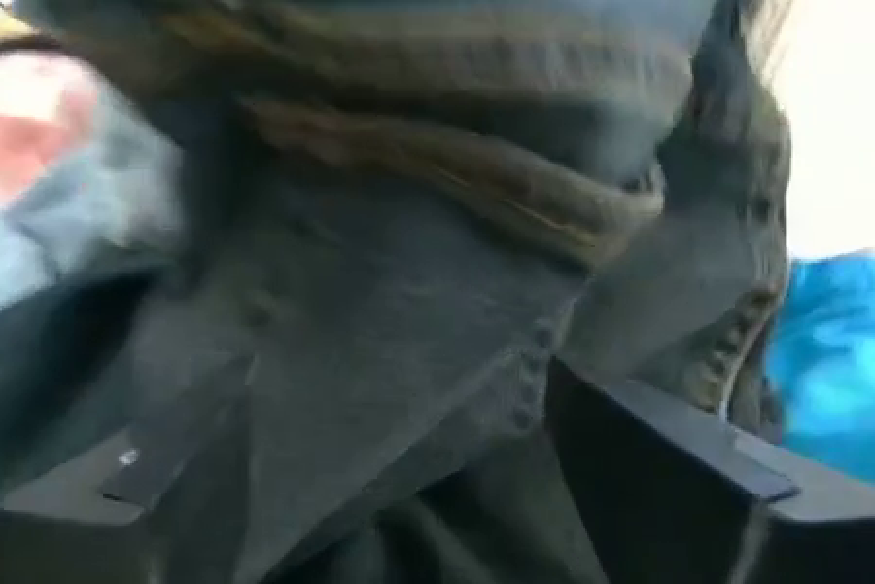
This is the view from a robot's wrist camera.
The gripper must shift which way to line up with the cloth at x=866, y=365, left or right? Right, judging by the image.
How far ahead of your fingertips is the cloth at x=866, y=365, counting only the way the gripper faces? 12.6 cm along the approach axis.
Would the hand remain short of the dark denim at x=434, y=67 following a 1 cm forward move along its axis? yes
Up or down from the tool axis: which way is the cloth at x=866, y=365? Shift down.
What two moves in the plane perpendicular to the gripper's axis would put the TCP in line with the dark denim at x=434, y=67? You'd move 0.4 cm right and 5.0 cm up.
